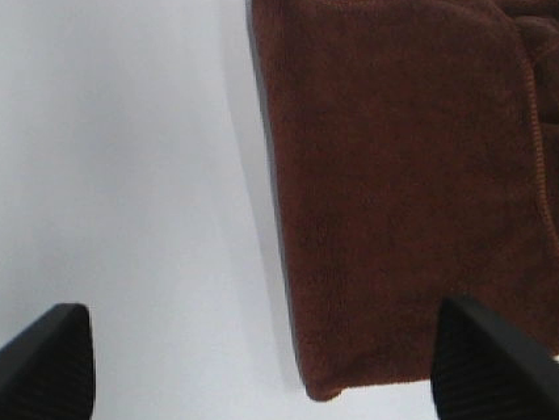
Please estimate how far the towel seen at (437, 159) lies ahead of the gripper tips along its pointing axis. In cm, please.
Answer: Estimated 19.2 cm.
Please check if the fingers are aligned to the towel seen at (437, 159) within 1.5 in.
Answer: no
